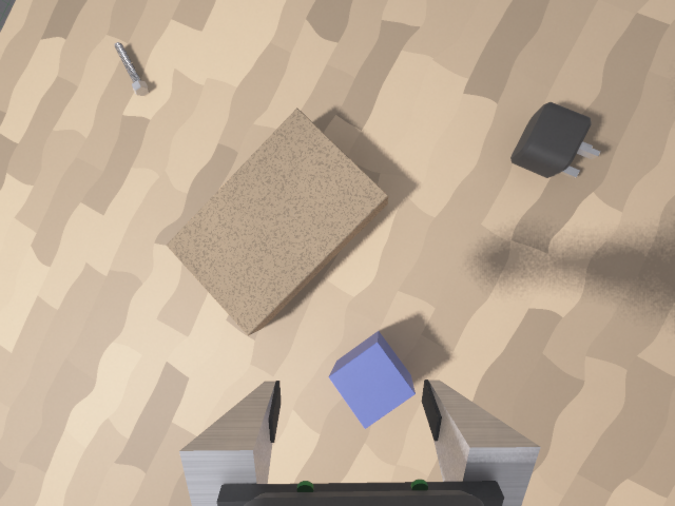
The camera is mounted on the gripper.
Question: Are the camera and the plug located at (554, 141) separated by more than 34 cm?
A: Yes B: No
Answer: B

Question: Compare the box located at (277, 222) with the bolt located at (136, 80): which one is closer to the camera?
A: the bolt B: the box
Answer: B

Question: how far the box located at (277, 222) from point (309, 258)
A: 3.9 cm B: 13.0 cm C: 7.1 cm
Answer: A

